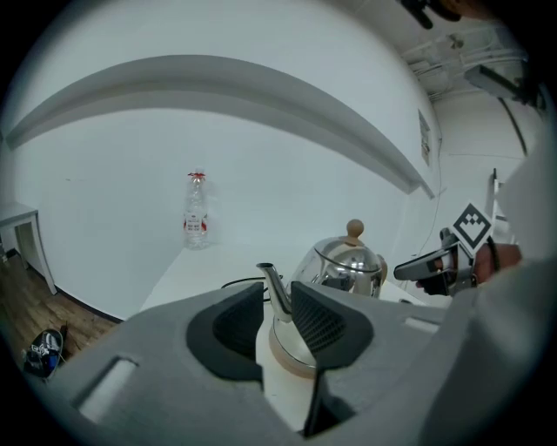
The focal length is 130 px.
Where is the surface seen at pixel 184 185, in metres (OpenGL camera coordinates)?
(-0.363, 0.141, -0.437)

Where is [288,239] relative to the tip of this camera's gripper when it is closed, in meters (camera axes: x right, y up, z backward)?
(0.040, -0.033, -0.529)

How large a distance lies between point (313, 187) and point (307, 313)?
59.5 centimetres

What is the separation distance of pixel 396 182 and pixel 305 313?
4.110ft

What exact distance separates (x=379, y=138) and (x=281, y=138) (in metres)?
0.55

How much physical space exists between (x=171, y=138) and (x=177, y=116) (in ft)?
0.32

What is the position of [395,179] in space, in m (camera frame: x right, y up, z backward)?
(0.934, 0.334, -0.822)

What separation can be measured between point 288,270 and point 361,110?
0.77 m

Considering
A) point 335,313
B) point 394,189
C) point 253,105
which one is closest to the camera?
point 335,313

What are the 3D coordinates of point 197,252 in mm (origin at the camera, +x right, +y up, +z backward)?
(-299, -114, -436)

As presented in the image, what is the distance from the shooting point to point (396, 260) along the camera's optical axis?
1155 mm

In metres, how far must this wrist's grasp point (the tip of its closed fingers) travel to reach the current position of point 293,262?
0.43

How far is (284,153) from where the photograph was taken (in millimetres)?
530

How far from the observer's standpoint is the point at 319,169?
0.60m

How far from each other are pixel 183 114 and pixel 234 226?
0.51 m

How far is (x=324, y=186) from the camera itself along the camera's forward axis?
63.0cm

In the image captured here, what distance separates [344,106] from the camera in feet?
1.36

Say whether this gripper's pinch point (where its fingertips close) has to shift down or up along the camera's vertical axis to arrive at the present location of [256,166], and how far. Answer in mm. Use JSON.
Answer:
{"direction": "up", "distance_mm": 277}

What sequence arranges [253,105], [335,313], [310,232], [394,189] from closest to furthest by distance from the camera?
[335,313] < [253,105] < [310,232] < [394,189]

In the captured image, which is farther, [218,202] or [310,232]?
[310,232]

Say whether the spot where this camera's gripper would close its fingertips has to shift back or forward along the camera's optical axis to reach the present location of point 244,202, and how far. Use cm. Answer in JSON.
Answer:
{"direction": "forward", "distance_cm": 42.2}

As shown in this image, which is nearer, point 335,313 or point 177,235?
point 335,313

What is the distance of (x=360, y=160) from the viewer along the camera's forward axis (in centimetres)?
66.5

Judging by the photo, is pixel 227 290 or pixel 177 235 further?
pixel 177 235

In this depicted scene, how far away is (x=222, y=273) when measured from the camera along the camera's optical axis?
36.6cm

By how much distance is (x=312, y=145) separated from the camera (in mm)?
557

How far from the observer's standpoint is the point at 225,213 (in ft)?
1.71
